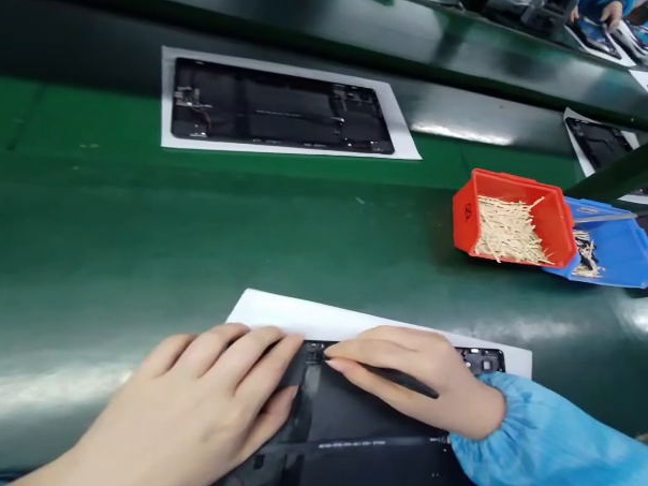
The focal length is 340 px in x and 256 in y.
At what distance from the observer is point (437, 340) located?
0.761ft

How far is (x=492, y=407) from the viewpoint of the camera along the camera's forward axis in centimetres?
22.2

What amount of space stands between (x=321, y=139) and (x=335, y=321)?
0.28 meters

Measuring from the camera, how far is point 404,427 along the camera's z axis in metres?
0.26

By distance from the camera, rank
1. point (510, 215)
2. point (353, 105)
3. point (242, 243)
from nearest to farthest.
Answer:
1. point (242, 243)
2. point (510, 215)
3. point (353, 105)

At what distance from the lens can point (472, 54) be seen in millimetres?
755

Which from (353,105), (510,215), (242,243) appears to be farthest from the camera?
(353,105)

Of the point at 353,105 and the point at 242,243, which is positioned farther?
the point at 353,105

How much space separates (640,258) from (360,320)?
1.149 ft

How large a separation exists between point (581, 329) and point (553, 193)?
211mm

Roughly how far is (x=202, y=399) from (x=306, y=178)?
0.27 meters

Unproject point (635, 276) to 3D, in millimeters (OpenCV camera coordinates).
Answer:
(366, 53, 319)

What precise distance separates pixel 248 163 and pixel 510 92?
1.704 feet

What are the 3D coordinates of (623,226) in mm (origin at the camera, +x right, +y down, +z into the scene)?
(380, -28, 348)

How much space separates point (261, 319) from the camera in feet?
0.96

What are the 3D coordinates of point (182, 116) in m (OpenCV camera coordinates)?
(-0.140, -0.175, 0.408)

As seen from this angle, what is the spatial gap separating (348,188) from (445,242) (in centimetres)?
13.4

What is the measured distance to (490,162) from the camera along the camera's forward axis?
1.488ft

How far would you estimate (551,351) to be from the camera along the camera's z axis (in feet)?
1.00

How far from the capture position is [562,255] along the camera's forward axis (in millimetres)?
312

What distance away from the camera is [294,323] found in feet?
0.96
